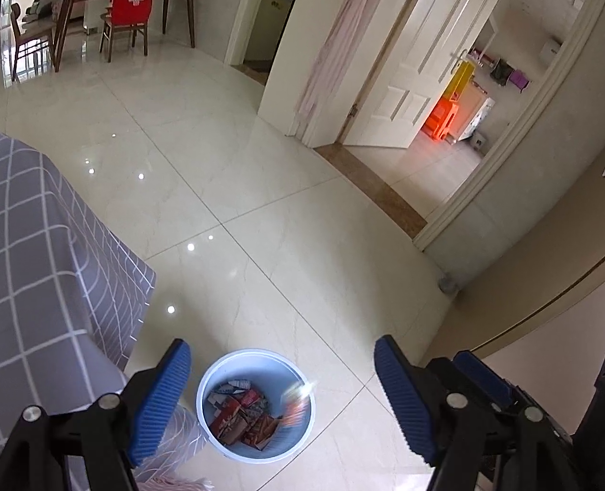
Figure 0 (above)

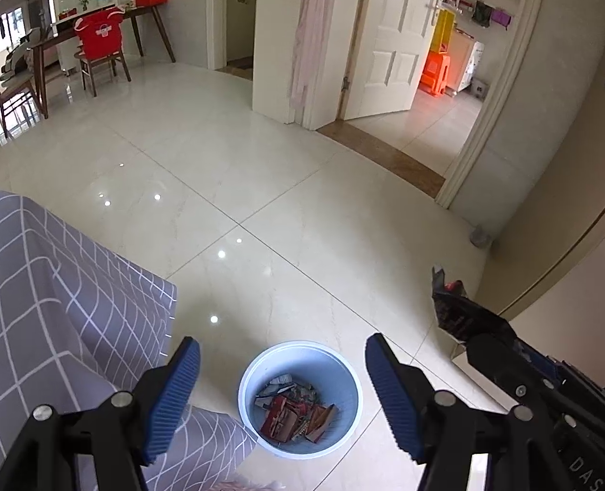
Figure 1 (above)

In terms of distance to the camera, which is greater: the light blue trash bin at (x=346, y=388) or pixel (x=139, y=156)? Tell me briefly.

Pixel (x=139, y=156).

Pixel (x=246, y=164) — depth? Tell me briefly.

Roughly 1342 mm.

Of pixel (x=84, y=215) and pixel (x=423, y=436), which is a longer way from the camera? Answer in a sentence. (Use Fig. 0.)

That's pixel (x=84, y=215).

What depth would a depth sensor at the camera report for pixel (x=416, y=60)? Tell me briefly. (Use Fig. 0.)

Roughly 1477 mm.

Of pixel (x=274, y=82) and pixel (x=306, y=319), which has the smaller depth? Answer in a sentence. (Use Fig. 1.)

It's pixel (x=306, y=319).

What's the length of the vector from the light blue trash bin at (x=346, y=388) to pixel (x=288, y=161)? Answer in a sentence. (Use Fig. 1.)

It's about 1097 mm.

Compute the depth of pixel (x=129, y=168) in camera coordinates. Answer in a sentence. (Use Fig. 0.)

It's about 1106 mm away.

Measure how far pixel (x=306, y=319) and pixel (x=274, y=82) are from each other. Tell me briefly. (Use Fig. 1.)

About 1302 mm apart.

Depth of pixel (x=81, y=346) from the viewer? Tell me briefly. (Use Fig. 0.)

Estimated at 109 mm.

